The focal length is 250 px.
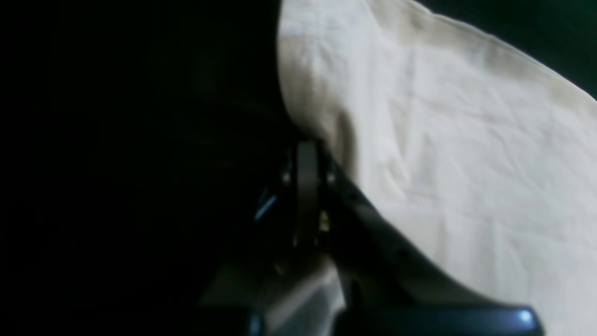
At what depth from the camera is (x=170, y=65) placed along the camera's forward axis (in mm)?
104

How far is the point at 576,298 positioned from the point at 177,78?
22.0 centimetres

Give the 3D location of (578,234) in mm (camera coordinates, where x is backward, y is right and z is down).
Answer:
(-132, 146, 34)

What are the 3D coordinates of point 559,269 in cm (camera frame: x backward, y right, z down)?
(-12.8, 13.2, 5.1)

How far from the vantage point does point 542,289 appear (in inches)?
4.96

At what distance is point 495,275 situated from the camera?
125 mm

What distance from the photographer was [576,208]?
13.3 cm

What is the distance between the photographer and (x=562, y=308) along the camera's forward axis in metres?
0.126

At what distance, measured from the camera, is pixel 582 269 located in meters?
0.129

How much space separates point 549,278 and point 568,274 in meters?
0.012

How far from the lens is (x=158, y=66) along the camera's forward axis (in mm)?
104

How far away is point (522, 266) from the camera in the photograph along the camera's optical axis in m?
0.126

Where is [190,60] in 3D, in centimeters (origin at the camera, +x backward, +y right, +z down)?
(-10.6, -4.7, -4.6)

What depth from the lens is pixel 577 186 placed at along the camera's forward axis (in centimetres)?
13.4
